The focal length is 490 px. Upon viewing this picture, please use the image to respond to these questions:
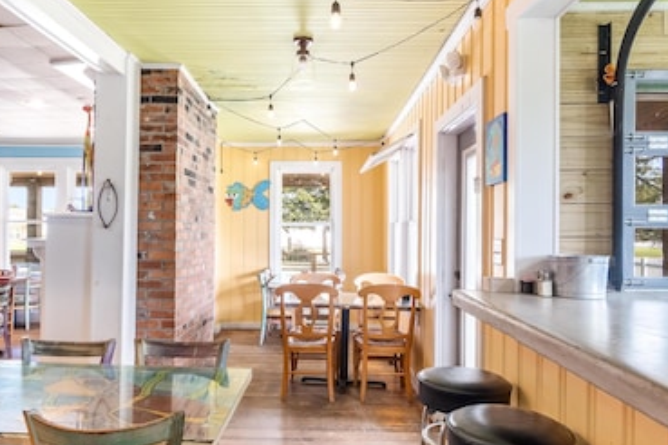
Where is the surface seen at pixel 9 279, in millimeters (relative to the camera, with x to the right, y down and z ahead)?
(-3237, 569, 4680)

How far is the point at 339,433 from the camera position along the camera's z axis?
3171 millimetres

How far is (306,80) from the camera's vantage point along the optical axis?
13.0 ft

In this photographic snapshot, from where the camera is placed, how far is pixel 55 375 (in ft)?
6.54

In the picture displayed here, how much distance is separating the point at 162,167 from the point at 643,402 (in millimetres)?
3280

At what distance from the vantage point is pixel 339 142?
6413mm

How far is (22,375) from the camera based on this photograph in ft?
6.49

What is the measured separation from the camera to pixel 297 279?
5285mm

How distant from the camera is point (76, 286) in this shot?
334 cm

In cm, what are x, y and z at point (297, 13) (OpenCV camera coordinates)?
(-21, -117, 276)

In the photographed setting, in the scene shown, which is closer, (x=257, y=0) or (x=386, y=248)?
(x=257, y=0)

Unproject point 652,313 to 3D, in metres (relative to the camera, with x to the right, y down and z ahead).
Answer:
(0.97, 0.28, 1.56)

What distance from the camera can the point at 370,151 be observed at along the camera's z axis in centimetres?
651

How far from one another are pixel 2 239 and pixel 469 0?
6.43 metres

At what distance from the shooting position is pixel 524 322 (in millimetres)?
1344

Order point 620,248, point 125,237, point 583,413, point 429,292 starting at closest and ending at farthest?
point 583,413 < point 620,248 < point 125,237 < point 429,292

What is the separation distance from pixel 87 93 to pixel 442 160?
3.07 metres

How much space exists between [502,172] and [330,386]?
2308mm

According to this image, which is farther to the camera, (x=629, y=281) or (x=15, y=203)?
(x=15, y=203)

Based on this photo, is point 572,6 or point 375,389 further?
point 375,389

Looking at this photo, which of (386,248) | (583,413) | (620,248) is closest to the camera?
(583,413)

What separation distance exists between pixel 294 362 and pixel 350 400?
2.54 feet

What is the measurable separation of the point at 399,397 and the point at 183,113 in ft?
9.22
